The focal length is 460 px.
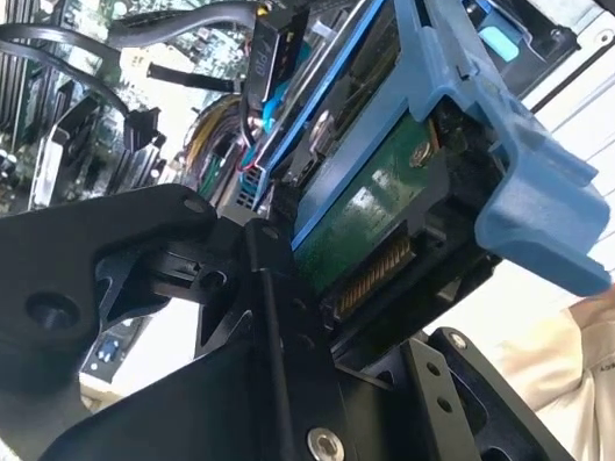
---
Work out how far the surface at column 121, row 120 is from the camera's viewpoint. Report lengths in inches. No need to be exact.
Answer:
15 inches
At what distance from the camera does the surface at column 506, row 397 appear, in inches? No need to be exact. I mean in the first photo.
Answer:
4 inches
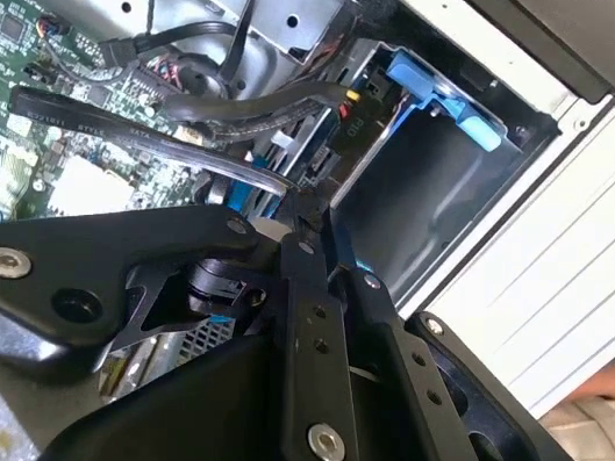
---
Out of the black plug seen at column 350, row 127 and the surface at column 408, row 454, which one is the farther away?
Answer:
The black plug seen at column 350, row 127
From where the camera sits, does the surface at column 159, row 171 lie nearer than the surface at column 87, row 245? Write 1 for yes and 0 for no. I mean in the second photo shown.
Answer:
0
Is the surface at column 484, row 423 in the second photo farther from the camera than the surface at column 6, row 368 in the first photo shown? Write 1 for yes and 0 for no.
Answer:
1
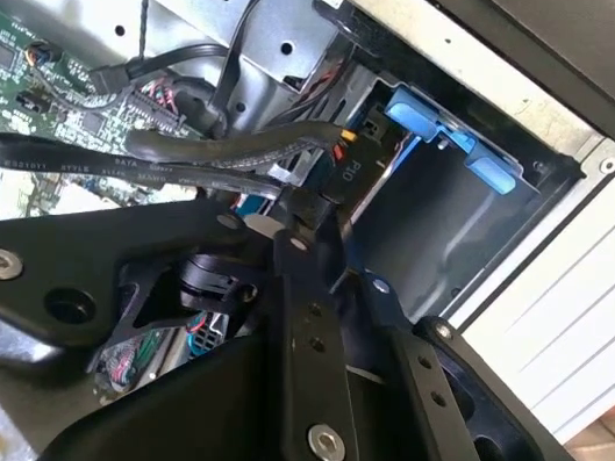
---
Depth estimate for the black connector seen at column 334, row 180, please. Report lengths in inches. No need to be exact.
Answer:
6 inches
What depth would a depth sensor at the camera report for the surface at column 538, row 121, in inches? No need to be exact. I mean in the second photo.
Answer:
6 inches
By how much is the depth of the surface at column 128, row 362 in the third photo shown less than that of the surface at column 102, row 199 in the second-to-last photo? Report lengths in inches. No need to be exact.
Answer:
2 inches
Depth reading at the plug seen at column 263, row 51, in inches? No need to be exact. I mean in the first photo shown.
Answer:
5 inches
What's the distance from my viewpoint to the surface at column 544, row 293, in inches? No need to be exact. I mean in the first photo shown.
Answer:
18 inches
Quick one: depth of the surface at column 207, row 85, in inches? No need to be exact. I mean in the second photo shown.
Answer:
11 inches
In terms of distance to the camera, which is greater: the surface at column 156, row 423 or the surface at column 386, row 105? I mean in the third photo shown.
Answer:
The surface at column 386, row 105
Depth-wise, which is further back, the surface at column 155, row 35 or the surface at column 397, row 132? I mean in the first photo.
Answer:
The surface at column 155, row 35
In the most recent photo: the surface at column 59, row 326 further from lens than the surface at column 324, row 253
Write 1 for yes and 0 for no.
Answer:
0
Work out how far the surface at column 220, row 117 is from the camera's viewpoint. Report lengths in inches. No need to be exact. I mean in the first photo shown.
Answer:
11 inches
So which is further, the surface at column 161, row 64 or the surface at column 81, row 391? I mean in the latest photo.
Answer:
The surface at column 161, row 64
